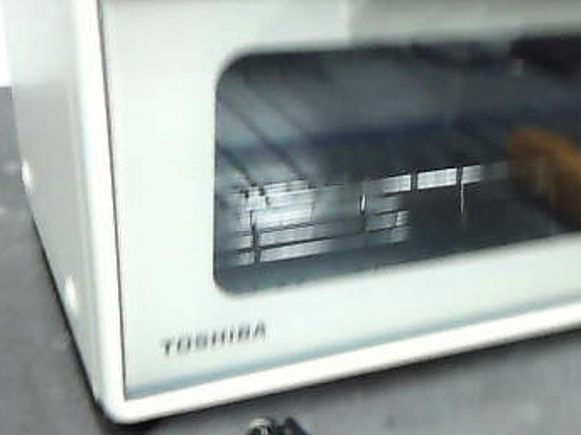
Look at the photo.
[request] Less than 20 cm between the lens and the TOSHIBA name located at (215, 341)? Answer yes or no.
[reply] No
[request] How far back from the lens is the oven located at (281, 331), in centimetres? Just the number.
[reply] 28.7
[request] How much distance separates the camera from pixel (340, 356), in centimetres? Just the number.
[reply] 30.3
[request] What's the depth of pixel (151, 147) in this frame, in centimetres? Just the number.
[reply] 23.4
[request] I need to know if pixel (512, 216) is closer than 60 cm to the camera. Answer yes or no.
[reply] Yes
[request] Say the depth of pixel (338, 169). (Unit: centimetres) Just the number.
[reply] 26.5
